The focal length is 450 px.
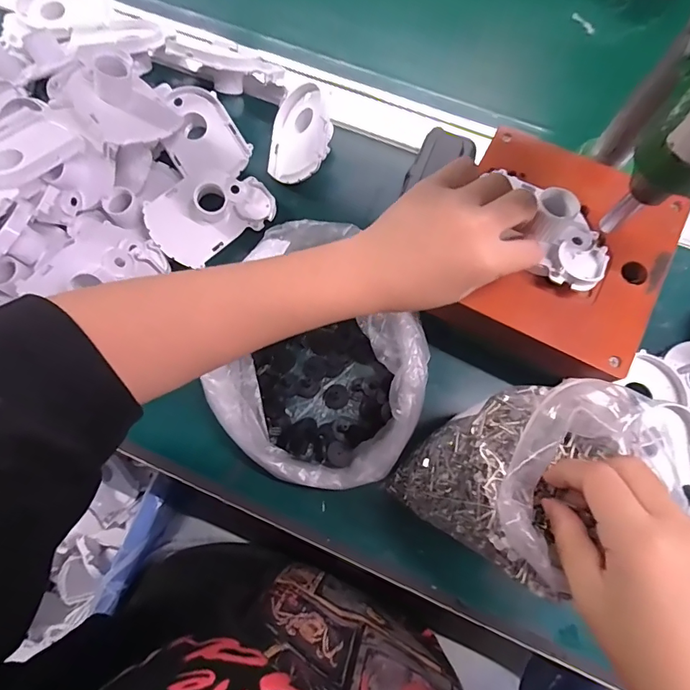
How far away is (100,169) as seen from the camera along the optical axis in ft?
1.217

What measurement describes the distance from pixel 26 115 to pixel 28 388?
274 mm

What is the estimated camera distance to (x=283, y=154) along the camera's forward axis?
1.348 feet

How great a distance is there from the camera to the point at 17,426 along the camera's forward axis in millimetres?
206

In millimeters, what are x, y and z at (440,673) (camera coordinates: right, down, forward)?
(65, 224, 308)

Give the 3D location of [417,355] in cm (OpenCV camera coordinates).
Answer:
(5.2, 0.7, 32.5)

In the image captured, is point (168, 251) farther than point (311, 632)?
Yes

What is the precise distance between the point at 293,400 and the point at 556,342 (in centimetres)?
19.9

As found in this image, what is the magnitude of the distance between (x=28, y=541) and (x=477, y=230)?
28.1 centimetres

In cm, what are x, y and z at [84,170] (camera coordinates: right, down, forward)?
(-21.3, -14.3, 36.9)

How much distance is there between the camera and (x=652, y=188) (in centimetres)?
23.5

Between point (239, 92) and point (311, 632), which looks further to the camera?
point (239, 92)

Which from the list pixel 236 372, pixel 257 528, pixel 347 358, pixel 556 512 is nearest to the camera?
pixel 556 512

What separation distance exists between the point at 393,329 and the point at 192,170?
230 millimetres

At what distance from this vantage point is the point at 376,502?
0.337 metres

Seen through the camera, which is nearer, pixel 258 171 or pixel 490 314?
pixel 490 314

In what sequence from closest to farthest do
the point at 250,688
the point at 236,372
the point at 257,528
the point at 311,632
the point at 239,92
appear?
1. the point at 250,688
2. the point at 311,632
3. the point at 236,372
4. the point at 239,92
5. the point at 257,528

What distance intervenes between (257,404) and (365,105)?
0.283 m

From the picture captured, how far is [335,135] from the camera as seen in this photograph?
1.372ft

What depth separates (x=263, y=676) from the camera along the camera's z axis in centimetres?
20.3

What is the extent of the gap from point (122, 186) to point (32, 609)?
31.1 centimetres

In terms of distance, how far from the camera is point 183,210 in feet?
1.250

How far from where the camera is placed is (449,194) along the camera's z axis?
0.266 meters
